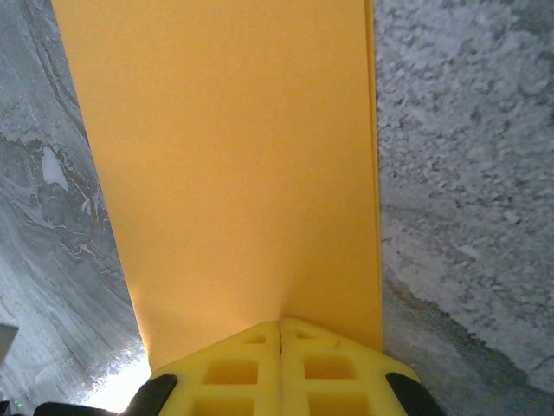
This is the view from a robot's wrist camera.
**Question:** Camera distance of the spot at (84, 320)?
**Answer:** Approximately 17.3 cm

**Question:** Camera-to-paper at pixel (234, 165) range?
**Answer:** Approximately 8.6 cm

**Question:** Which one's further back, the spot at (182, 116) or the spot at (112, 368)?
**Answer:** The spot at (112, 368)

**Question:** Is the spot at (355, 307) further back in the scene than the spot at (49, 246)? Reply YES or NO.
**Answer:** NO

**Question:** Is distance camera to the spot at (362, 218) smaller than 3 cm? Reply YES or NO.
**Answer:** NO

**Question:** Distance of the spot at (327, 80) from the lens?
**Answer:** Approximately 6.8 cm

**Question:** What is the direct line distance between the paper at pixel (234, 165) and the spot at (355, 307)?
**Answer:** Approximately 4.5 cm

